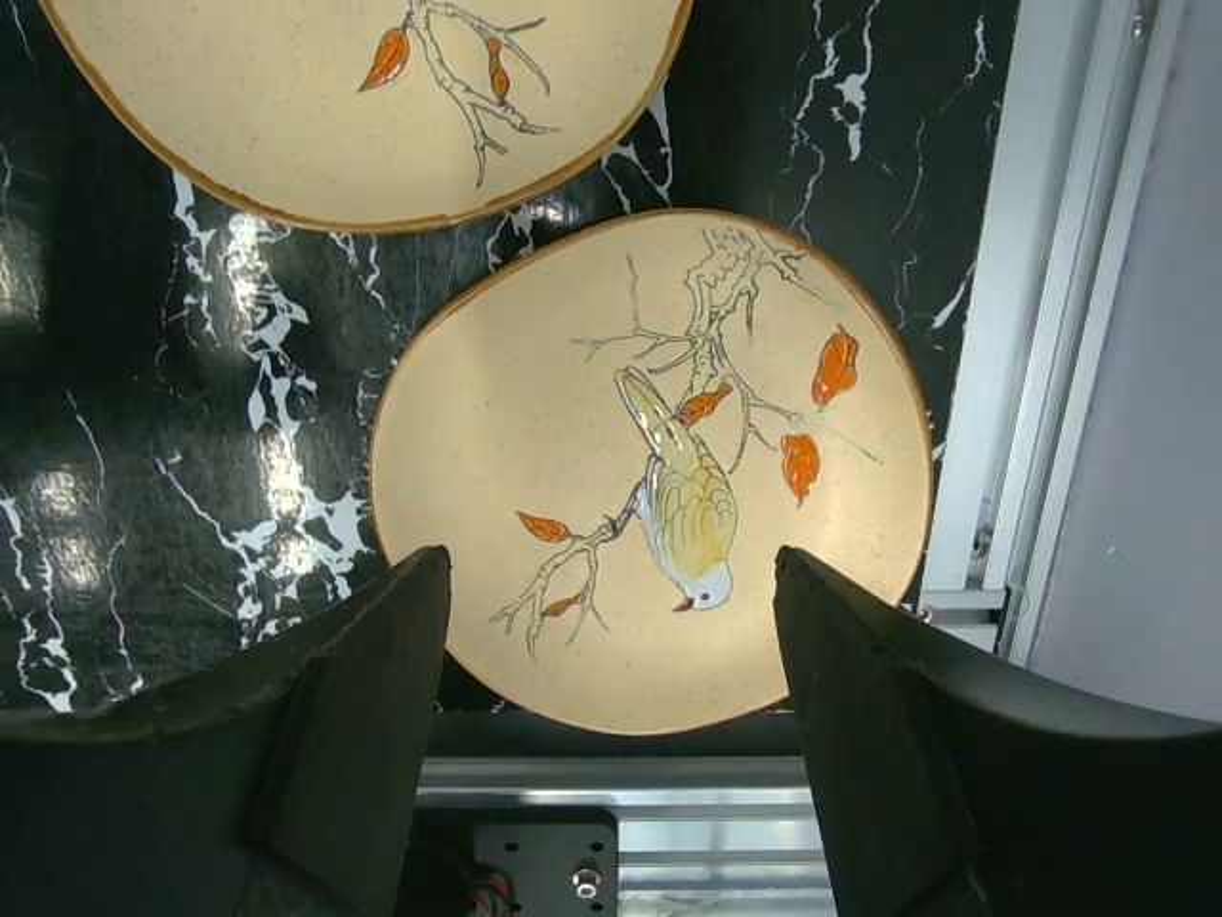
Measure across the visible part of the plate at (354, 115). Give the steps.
Physical size ≈ 15.6 cm
Opposite edges: (117, 116), (636, 116)
Size in the image = 636 − 117 = 519 px
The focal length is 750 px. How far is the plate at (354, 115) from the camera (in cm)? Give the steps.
Depth = focal length × physical size ÷ size in the image = 750 × 15.6 ÷ 519 = 22.5 cm
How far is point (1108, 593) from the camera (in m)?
0.302
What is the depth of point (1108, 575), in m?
0.301
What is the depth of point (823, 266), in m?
0.241
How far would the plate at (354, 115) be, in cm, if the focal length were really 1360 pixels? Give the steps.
Depth = focal length × physical size ÷ size in the image = 1360 × 15.6 ÷ 519 = 40.9 cm
